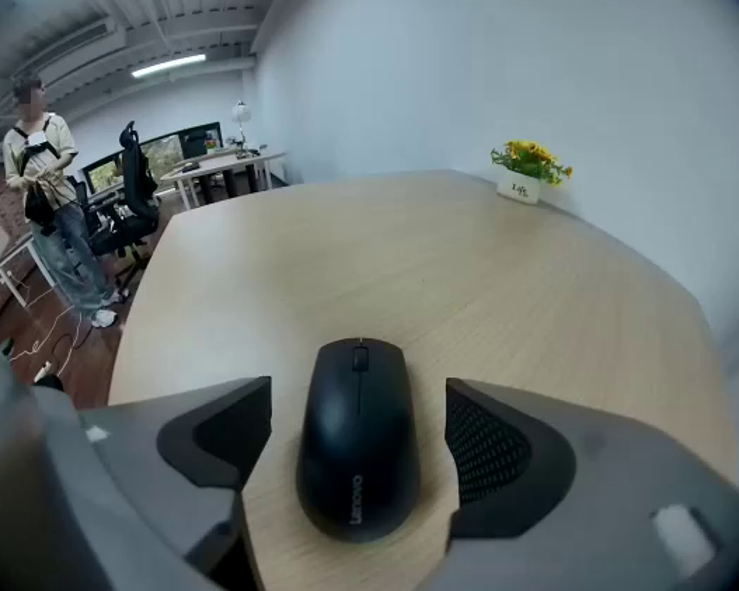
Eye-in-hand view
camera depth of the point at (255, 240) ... 28.0 cm
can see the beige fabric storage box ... False
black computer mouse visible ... True
